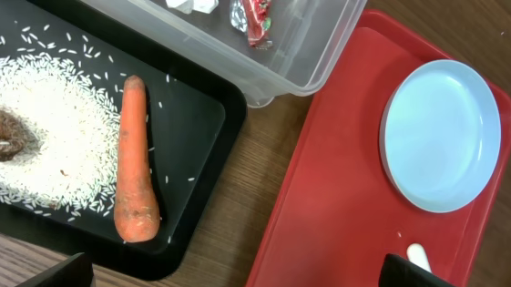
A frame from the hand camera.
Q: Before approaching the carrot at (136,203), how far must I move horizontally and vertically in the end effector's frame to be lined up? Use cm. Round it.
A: 9cm left, 7cm down.
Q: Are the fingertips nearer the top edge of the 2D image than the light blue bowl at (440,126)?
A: No.
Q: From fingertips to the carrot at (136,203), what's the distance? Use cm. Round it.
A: ~17cm.
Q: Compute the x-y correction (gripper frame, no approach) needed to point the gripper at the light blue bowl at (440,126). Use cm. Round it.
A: 26cm right, 5cm down.
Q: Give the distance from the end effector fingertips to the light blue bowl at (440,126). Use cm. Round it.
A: ~39cm.
